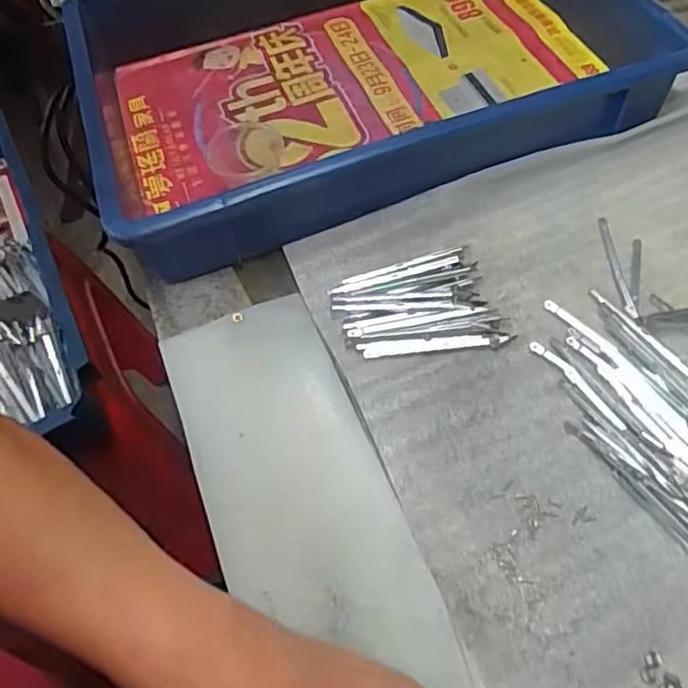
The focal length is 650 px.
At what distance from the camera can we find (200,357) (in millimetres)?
406

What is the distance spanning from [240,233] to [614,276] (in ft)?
0.812

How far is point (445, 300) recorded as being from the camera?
41.6 cm

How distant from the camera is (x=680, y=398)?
14.37 inches

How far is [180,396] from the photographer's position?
1.298ft

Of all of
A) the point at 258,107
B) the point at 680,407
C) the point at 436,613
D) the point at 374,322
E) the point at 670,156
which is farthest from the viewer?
the point at 258,107

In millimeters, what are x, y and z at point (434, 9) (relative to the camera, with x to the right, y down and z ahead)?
(84, -314, 569)

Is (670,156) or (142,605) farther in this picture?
(670,156)

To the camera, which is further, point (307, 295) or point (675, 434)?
point (307, 295)

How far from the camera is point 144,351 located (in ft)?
2.897

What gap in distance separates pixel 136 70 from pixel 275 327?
301mm

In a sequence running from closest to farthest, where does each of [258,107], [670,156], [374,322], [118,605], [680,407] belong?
[118,605] < [680,407] < [374,322] < [670,156] < [258,107]

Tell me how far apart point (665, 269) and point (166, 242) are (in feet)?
1.059

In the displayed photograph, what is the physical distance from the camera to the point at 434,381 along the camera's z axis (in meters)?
0.395

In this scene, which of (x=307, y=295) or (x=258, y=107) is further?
(x=258, y=107)

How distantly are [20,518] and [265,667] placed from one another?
12.5cm

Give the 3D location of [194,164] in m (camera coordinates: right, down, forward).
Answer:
(-0.115, -0.140, 0.497)

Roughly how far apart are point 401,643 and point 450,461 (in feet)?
0.301

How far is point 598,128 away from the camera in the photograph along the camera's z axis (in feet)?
1.482

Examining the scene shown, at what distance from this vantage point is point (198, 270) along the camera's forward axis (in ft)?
1.456

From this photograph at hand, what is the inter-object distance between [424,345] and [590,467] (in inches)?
4.63

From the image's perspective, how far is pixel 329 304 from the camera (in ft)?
1.406

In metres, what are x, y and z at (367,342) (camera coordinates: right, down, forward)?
(0.015, -0.003, 0.409)
